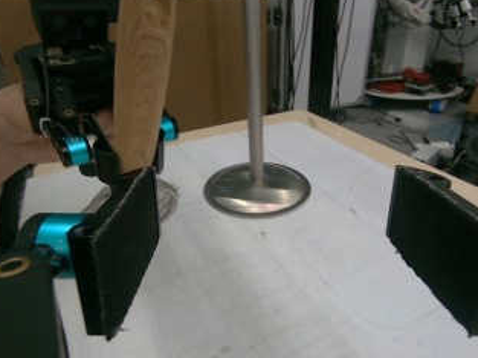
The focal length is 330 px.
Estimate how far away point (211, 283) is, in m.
0.317
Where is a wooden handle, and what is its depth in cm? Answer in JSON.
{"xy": [145, 11], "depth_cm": 11.7}
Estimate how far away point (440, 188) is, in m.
0.080
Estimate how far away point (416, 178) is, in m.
0.088
